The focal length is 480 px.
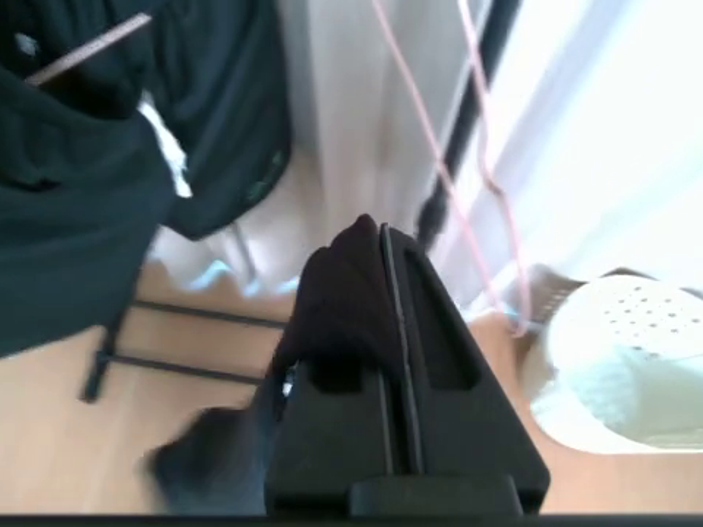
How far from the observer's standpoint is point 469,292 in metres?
1.22

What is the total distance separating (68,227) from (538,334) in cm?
121.6

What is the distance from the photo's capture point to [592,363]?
1.31 m

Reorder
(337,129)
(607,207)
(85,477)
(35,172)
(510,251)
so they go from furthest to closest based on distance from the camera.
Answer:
(85,477) > (510,251) > (607,207) > (337,129) > (35,172)

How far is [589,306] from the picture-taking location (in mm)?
1209

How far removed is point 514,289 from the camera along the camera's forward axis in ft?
4.05

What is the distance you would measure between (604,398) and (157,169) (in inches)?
48.50

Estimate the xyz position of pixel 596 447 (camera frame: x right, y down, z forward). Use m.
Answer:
(0.576, 0.431, 1.131)

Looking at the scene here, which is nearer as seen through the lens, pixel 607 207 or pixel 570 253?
pixel 607 207

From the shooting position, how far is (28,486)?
1159mm

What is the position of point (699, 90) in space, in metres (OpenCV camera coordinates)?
(0.419, -0.209, 0.580)

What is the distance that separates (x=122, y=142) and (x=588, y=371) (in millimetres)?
1264

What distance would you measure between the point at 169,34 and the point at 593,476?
1326 millimetres

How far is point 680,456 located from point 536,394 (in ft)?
1.50

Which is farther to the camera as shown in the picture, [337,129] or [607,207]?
[607,207]

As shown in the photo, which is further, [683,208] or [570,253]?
[570,253]

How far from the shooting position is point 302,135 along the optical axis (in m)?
0.77

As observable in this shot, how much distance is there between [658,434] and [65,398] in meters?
1.50

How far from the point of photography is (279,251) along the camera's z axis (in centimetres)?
119.8

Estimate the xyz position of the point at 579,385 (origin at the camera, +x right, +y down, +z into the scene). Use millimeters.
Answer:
(604, 323, 1279)

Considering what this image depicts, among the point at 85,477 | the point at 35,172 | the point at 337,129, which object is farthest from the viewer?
the point at 85,477

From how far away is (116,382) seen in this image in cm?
128.8

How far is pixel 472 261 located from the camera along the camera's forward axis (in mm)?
1119
